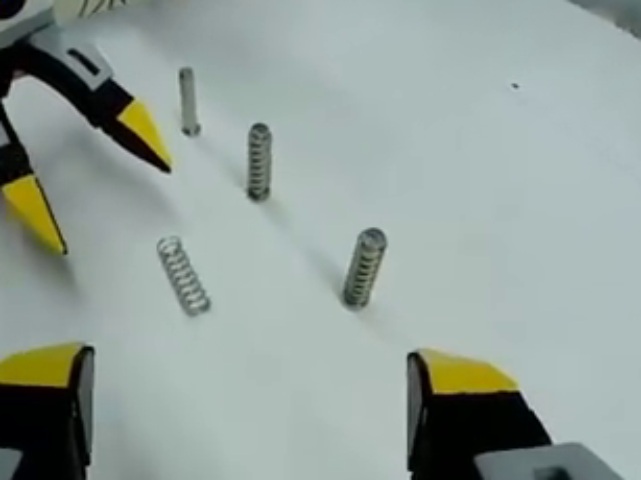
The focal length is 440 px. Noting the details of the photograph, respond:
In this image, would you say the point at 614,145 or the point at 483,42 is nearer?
the point at 614,145

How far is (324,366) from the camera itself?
0.233 metres

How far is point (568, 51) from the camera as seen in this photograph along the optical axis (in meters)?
0.588

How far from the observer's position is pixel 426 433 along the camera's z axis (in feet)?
0.281

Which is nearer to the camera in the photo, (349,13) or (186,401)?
(186,401)

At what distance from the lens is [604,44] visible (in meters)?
0.649

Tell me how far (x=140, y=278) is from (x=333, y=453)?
5.96 inches

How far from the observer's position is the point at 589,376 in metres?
0.236

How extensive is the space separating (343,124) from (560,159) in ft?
0.717

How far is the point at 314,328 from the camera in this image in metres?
0.248

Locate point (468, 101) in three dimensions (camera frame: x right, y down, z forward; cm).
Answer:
(16.1, -13.8, 43.3)

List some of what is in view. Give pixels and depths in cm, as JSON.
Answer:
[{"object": "loose spring", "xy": [184, 272], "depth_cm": 25.7}, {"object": "bare metal pin", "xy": [186, 97], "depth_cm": 32.2}]

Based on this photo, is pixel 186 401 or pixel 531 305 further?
pixel 531 305

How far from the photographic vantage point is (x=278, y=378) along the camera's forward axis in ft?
0.739

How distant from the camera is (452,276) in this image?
0.923 feet

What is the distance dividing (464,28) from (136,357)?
60.7 centimetres

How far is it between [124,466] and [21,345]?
9.6cm

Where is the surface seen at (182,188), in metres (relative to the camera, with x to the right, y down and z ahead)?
(-0.100, -0.036, 0.309)
